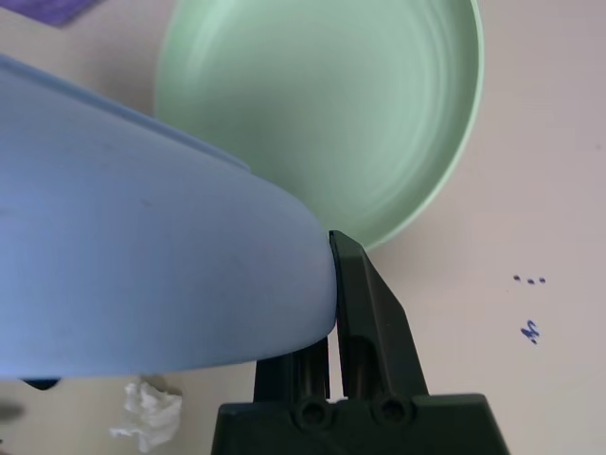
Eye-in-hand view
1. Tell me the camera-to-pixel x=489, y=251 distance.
19.6 centimetres
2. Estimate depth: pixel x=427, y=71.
19.6 centimetres
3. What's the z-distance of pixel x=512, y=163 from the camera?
19.0 centimetres
